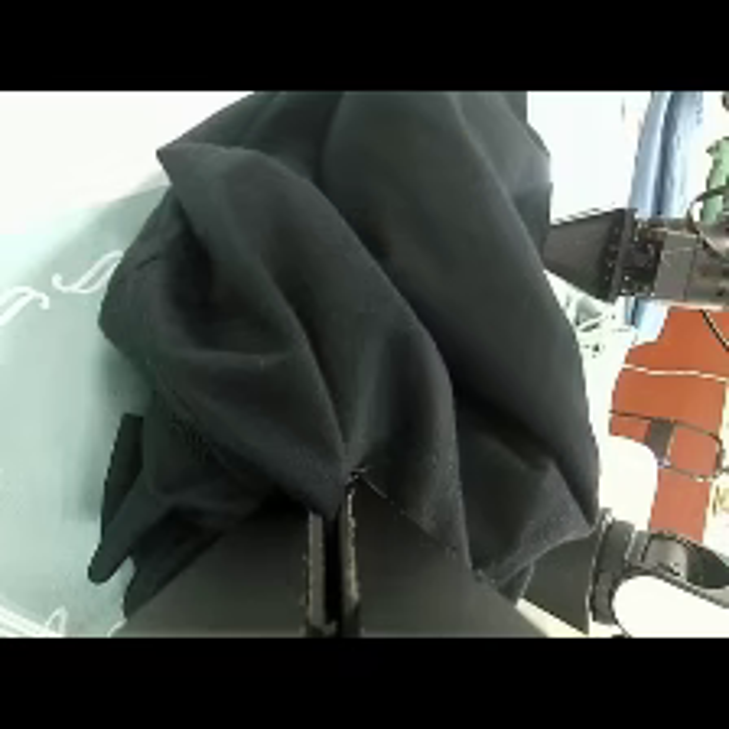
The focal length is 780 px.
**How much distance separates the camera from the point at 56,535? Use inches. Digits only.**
8.8

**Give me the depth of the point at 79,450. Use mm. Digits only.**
227

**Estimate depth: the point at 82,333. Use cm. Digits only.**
22.0

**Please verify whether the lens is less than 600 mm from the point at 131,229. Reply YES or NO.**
YES

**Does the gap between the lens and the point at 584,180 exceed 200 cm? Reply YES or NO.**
NO

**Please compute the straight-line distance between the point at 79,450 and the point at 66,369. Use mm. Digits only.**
25

